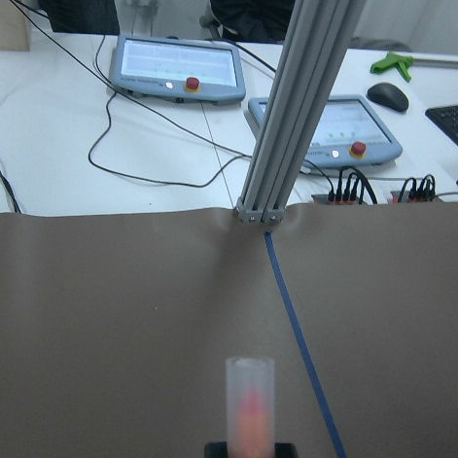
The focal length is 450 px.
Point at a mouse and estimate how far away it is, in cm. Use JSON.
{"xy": [384, 93], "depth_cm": 113.7}
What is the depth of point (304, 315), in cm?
58.0
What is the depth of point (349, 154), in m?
0.94
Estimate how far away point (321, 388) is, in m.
0.52
